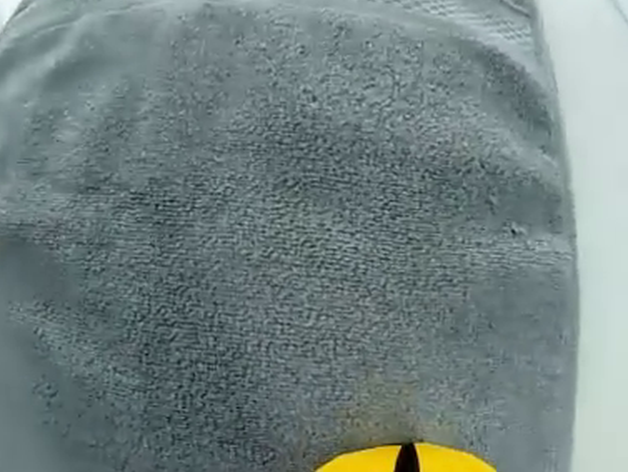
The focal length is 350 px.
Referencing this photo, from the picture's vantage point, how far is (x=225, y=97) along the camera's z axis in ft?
0.396

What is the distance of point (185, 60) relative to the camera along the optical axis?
12.4cm

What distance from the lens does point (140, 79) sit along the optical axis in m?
0.122

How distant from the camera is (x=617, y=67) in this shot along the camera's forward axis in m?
0.147

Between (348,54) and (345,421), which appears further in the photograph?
(348,54)

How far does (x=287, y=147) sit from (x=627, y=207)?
16.7 cm

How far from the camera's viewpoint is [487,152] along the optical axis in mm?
120

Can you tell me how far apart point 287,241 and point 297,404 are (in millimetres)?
52

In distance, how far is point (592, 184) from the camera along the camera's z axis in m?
0.128

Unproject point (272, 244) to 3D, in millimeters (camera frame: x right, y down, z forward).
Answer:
(-13, 2, 111)

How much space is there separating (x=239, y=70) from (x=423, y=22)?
0.083 metres

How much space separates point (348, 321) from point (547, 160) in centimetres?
10.5

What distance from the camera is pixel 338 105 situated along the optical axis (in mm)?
121

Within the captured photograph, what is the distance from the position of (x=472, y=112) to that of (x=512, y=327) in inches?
3.35

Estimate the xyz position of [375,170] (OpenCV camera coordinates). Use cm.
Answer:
(2.0, -2.2, 11.7)

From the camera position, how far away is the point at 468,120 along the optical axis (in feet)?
0.402

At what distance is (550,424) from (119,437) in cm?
16.6

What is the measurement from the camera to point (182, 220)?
11.2 centimetres

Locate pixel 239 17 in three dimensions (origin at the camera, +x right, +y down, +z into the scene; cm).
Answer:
(-3.7, -9.4, 12.9)
